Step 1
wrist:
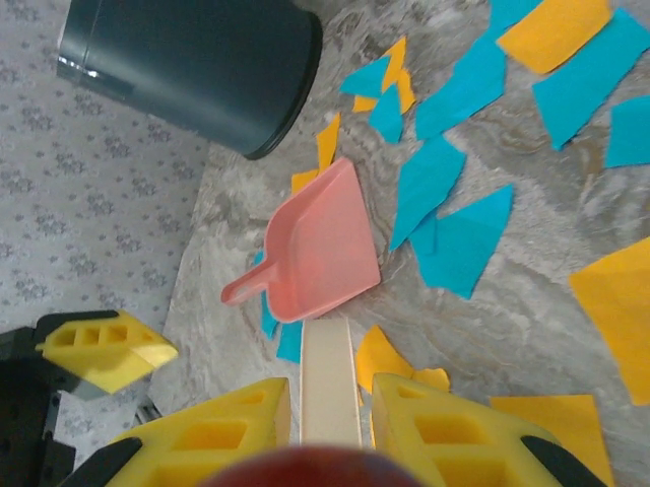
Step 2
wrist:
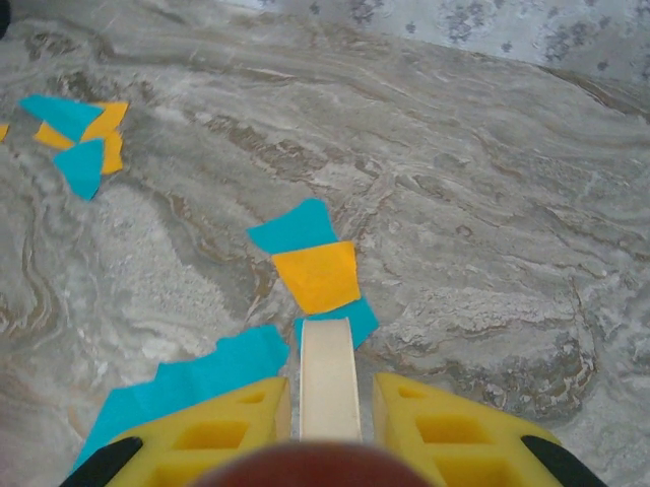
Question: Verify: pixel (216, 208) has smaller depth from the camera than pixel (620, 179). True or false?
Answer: true

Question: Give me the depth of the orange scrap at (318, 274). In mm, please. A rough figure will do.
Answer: roughly 311 mm

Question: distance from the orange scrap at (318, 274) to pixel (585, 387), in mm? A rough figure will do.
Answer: roughly 213 mm

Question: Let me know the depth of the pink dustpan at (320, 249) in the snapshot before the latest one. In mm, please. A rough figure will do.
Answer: roughly 409 mm

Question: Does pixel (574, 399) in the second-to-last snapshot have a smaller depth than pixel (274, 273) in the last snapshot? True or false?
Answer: true

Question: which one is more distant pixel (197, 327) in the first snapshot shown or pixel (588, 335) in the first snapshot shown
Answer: pixel (197, 327) in the first snapshot shown

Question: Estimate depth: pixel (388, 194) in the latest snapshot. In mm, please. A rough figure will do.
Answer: roughly 358 mm

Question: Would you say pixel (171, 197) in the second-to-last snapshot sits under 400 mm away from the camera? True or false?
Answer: false

